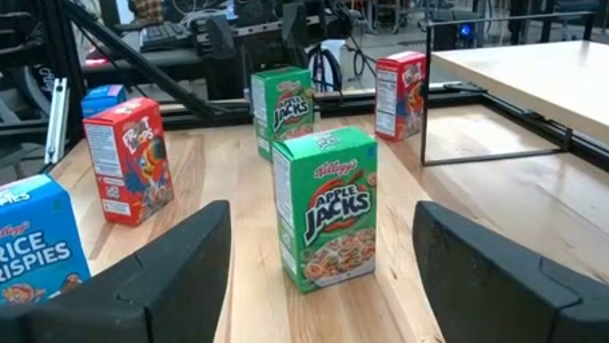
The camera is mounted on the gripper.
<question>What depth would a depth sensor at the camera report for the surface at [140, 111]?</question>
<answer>around 44.5 centimeters</answer>
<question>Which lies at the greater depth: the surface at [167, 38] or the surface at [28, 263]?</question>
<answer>the surface at [167, 38]</answer>
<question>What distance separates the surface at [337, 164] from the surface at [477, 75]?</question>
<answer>around 17.9 centimeters</answer>
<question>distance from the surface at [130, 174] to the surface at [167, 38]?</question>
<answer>around 95.3 centimeters</answer>
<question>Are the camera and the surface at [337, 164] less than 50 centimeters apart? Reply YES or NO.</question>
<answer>YES</answer>
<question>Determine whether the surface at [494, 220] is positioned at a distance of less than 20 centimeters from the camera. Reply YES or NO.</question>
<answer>NO</answer>
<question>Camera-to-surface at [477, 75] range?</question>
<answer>around 40.3 centimeters</answer>
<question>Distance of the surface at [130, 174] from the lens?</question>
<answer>around 44.2 centimeters</answer>
